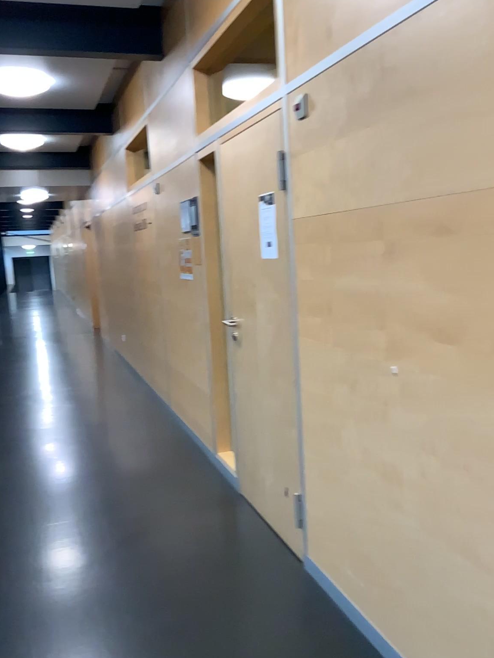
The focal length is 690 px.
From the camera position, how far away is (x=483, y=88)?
5.27ft

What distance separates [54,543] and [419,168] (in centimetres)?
262

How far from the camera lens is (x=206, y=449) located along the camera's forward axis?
15.8 ft

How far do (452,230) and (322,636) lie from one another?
1597 mm

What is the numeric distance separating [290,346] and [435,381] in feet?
3.73

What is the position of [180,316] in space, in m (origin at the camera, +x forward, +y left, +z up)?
(5.00, 0.48, 0.09)

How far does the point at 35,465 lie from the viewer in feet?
15.3

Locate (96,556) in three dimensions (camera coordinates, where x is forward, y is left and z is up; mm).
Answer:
(3294, 720, -1088)

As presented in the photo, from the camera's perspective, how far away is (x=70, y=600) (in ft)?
9.47

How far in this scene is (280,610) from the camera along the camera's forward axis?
2.71m

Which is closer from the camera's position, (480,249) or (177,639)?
(480,249)

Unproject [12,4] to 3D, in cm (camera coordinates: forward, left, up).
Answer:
(437, 147, 204)

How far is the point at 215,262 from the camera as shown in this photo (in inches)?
161

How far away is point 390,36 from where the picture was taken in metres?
1.99

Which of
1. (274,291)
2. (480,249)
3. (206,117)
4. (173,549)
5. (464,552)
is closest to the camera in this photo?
(480,249)

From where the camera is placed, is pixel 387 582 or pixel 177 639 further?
pixel 177 639

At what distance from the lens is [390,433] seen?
2.19 meters

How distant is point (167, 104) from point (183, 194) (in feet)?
2.13

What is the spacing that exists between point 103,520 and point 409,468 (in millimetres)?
2155

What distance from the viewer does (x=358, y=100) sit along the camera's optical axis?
222cm

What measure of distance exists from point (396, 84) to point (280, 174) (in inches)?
38.9

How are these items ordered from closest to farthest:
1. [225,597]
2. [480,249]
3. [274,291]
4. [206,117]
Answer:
[480,249], [225,597], [274,291], [206,117]

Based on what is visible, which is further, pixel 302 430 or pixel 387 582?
pixel 302 430
